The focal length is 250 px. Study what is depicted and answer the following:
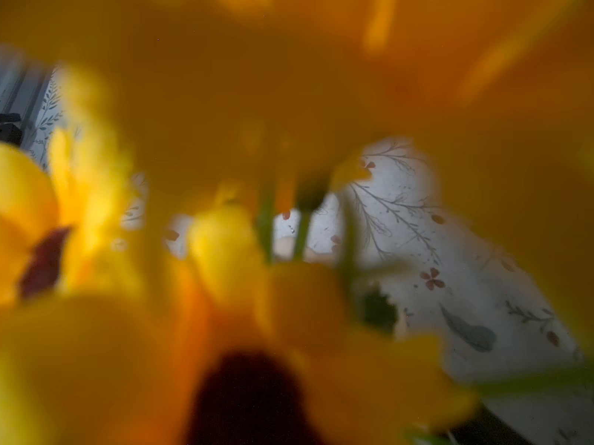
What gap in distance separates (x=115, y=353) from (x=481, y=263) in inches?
6.99

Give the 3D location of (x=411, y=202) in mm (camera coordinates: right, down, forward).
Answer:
(75, -12, 172)

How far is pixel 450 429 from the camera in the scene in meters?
0.074

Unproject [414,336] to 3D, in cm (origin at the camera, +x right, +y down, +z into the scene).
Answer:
(6.2, 5.7, 14.1)

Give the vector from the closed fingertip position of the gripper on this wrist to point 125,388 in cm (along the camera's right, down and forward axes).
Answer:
(-2.0, -2.5, -5.8)

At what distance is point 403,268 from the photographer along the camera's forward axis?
0.155 m

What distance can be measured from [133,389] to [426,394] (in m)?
0.077

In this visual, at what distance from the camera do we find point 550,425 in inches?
4.88

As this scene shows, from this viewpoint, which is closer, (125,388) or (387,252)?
(125,388)

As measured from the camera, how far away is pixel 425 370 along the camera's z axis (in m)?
0.083

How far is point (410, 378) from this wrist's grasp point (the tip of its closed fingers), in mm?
54

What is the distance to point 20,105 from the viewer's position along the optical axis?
0.251 m

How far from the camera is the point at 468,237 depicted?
160mm

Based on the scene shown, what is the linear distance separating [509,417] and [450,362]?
28 mm

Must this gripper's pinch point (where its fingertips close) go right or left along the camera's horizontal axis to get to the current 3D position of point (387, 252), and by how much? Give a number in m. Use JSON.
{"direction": "right", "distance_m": 0.062}

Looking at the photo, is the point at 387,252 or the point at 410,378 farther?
the point at 387,252

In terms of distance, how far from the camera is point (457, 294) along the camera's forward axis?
0.484ft

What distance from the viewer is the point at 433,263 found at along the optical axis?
155 mm

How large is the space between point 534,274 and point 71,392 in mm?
198

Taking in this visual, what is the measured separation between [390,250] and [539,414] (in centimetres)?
9.2

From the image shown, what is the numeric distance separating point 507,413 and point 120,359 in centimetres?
16.4

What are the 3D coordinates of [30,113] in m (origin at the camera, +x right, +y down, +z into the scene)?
(-0.287, -0.109, 0.245)

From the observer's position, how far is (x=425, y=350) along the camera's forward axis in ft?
0.340
